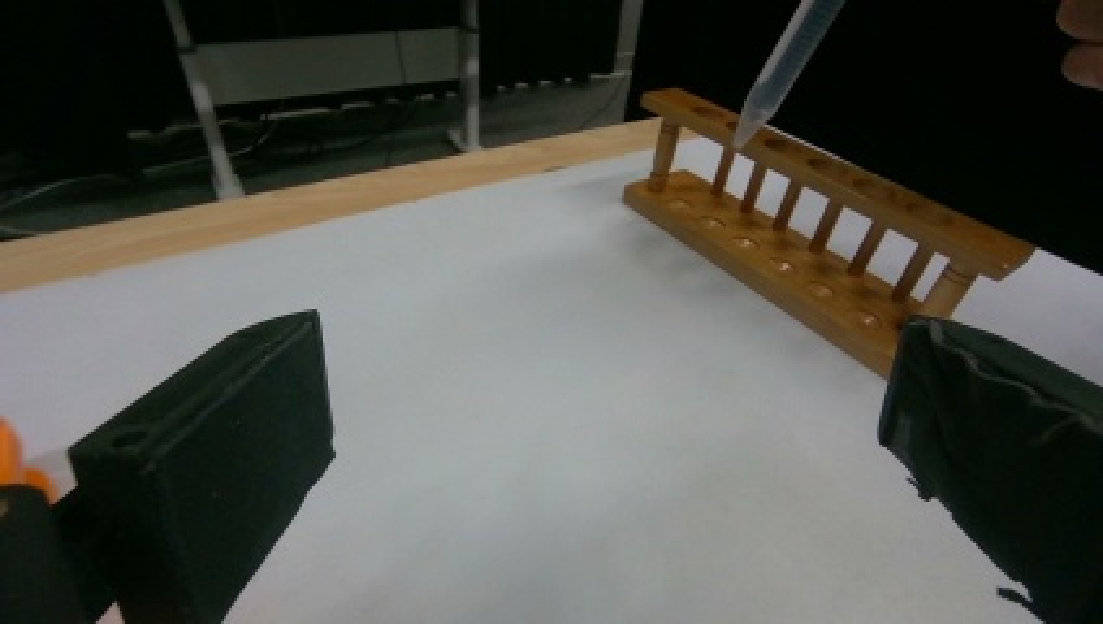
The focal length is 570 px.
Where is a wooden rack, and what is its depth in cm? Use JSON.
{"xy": [818, 284], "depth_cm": 35.5}
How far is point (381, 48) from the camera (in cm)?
160.9
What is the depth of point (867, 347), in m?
0.32
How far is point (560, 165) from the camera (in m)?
0.53
